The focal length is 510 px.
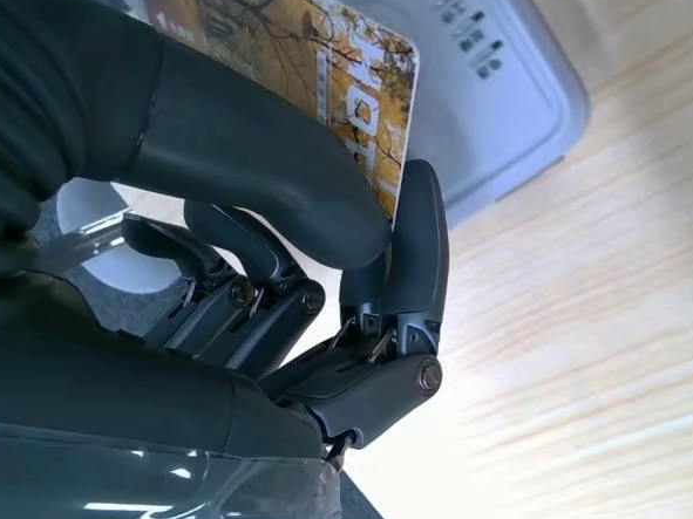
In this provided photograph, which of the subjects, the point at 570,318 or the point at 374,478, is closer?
the point at 570,318

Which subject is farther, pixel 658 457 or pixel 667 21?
pixel 658 457

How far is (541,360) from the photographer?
0.183 meters

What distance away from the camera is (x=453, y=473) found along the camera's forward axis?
22.0cm

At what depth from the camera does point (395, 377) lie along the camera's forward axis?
123 mm

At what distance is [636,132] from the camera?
5.69 inches

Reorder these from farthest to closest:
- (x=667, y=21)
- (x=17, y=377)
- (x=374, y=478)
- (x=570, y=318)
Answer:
1. (x=374, y=478)
2. (x=570, y=318)
3. (x=667, y=21)
4. (x=17, y=377)

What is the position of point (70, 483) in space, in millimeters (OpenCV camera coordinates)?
(-38, 31, 71)

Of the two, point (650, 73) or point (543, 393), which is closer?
point (650, 73)

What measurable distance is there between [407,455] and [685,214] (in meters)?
0.151

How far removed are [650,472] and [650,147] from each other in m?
0.127

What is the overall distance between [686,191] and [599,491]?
0.416ft

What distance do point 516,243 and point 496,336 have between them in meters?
0.038

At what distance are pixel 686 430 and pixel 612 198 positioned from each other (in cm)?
9.4

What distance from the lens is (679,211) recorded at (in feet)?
0.486

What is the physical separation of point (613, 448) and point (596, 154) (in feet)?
0.378

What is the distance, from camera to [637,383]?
0.173 meters

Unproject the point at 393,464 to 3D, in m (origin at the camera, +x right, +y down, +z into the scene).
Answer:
(0.022, 0.096, 0.231)

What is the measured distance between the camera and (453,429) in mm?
211

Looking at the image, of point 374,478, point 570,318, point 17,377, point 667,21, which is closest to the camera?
point 17,377

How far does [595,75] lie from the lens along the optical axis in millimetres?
143

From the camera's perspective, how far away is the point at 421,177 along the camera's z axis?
13.1cm

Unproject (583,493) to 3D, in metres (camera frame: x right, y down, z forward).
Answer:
(0.098, 0.098, 0.198)
